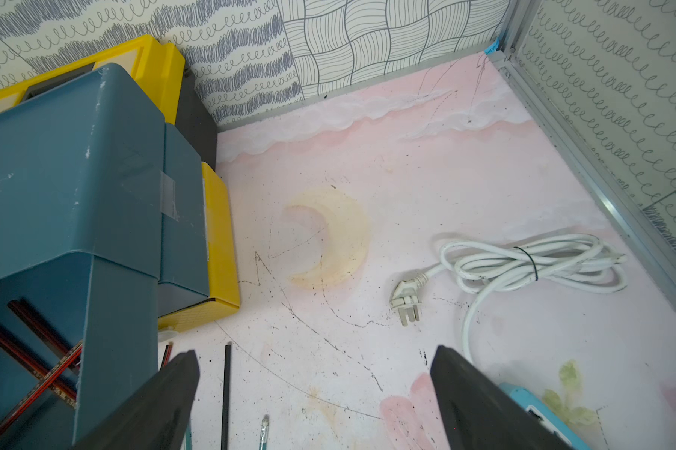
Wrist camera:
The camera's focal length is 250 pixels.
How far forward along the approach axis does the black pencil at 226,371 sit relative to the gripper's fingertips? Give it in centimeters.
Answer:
Approx. 14.4 centimeters.
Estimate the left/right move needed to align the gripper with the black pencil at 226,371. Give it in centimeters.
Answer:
Approximately 11.1 centimeters to the left.
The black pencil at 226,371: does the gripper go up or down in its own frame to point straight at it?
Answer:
Shift down.
